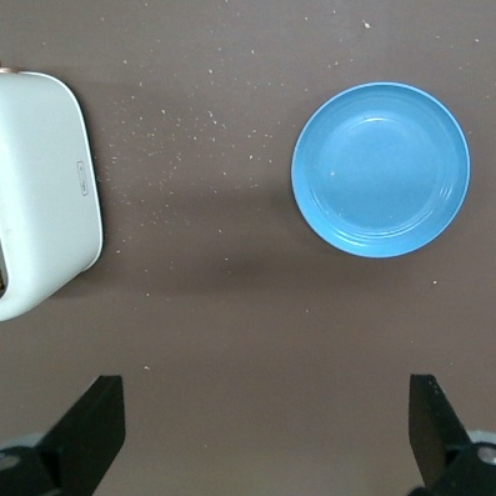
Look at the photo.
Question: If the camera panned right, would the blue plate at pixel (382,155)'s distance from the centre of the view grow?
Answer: no

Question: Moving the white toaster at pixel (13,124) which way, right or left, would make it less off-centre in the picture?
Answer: right

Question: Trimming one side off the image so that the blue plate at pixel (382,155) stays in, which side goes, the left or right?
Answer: left

